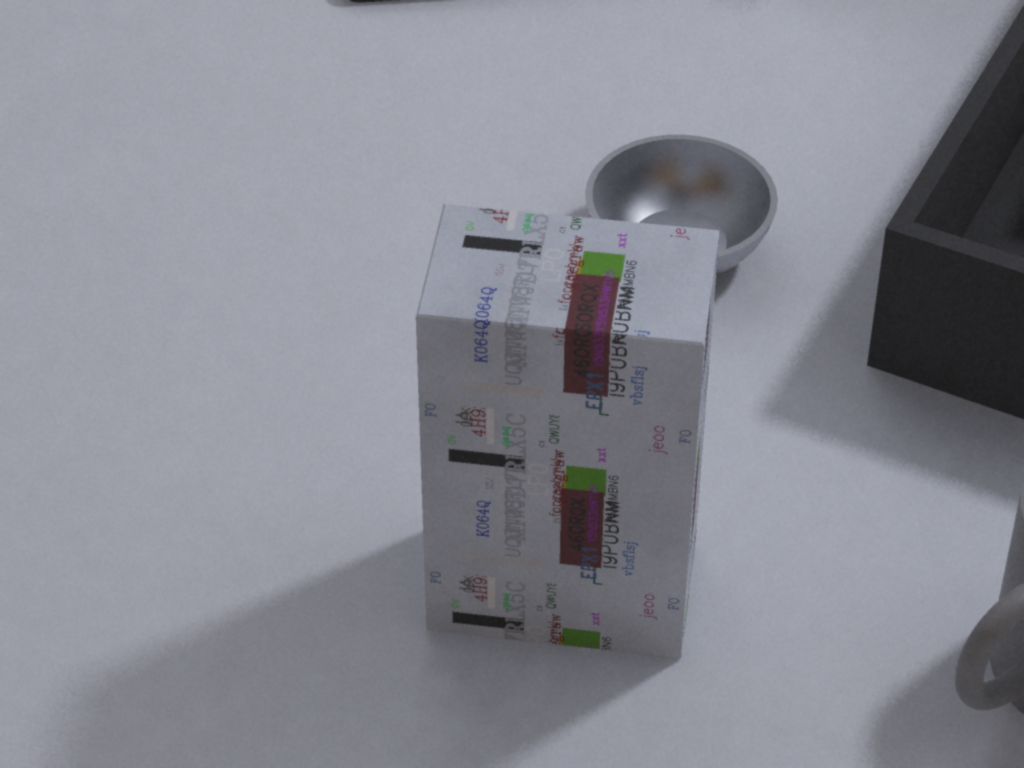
Is the box at (563, 426) more than 200 cm from where the picture was taken? Answer: No.
I'd like the distance from the camera to the point at (717, 410). A rough figure will do. Reply in plain English. Answer: 105 cm, roughly.
The bowl at (687, 190) is how far from the camera? A rough figure will do. Reply in plain English. Answer: I'd say 113 cm.
The point at (601, 505) or the point at (583, 38), farther from camera? Reply in plain English. Answer: It would be the point at (583, 38).
Find the distance between the box at (563, 426) and the bowl at (687, 190). A rough figure will do. Reply in plain English. Answer: About 28 cm, straight-line.
Would you say the point at (974, 113) sits under 74 cm away from the camera? Answer: No.
Distance of the point at (648, 177) from camera < 49 cm? Answer: No.
